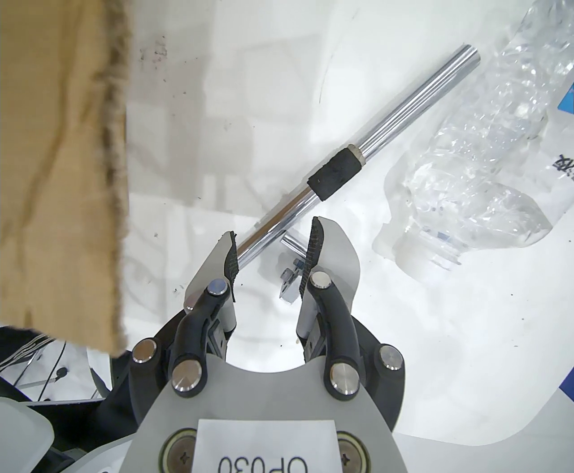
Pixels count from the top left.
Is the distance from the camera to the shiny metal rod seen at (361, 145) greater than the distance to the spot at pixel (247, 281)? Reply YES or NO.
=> NO.
